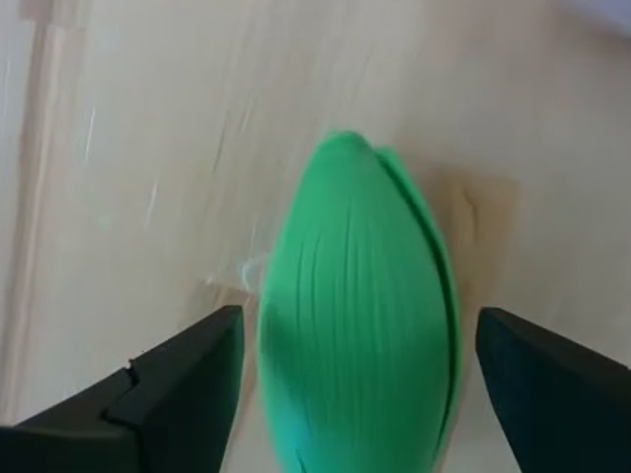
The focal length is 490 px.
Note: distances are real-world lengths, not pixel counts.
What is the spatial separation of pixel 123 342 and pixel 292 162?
0.291ft

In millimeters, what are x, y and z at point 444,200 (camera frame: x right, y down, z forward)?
(42, -12, 159)

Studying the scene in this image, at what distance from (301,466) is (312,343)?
0.030 m

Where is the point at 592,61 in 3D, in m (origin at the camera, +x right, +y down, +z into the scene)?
(0.087, -0.055, 0.153)

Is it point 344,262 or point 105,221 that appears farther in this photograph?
point 105,221

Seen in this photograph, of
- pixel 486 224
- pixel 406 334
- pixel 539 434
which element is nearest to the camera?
pixel 539 434

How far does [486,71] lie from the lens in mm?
158

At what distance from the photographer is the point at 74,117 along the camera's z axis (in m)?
0.171

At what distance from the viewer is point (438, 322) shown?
111 mm

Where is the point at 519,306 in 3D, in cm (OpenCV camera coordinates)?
(6.7, 2.3, 16.0)

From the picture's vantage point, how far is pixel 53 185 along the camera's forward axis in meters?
0.173

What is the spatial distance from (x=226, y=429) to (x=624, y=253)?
0.137 m

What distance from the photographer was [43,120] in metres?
0.172

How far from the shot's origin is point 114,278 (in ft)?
0.572

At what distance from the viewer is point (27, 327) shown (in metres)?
0.176

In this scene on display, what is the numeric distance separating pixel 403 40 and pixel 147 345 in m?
0.138

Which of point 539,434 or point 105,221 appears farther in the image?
point 105,221

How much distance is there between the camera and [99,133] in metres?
0.171

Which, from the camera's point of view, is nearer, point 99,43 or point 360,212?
point 360,212

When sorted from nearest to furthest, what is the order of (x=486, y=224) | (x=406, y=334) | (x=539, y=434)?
(x=539, y=434) < (x=406, y=334) < (x=486, y=224)

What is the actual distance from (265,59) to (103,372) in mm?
125

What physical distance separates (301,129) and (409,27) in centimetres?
4.8

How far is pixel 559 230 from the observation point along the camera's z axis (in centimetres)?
15.7
